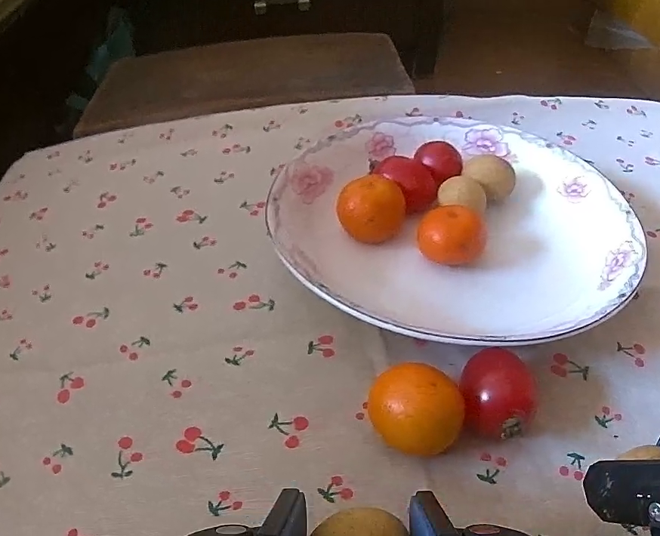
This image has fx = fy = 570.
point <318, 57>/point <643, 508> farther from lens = point <318, 57>
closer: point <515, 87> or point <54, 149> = point <54, 149>
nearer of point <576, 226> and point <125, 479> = point <125, 479>
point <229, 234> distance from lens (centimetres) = 31.1
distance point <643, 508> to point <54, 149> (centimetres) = 45.0
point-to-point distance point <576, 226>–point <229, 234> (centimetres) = 18.9
